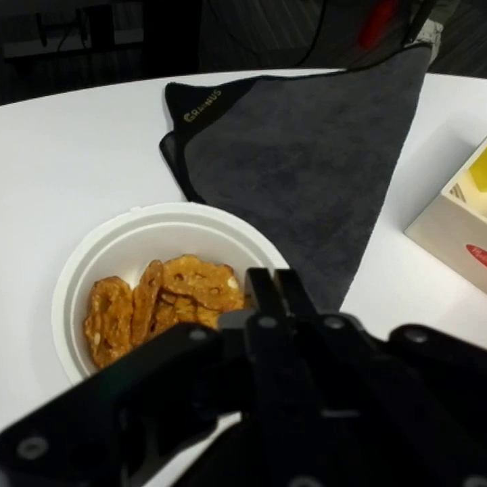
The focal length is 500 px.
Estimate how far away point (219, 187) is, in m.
0.41
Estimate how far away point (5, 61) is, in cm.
149.7
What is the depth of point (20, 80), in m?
1.49
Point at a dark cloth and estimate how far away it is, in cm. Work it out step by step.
Location: (296, 148)
Edges: (165, 101), (390, 181)
Apparent size = √((390 - 165)² + (181 - 101)²) = 239 px
True size ≈ 20.9 cm
Distance from the camera = focal length · true size / apparent size = 500 · 20.9 / 239 = 43.7 cm
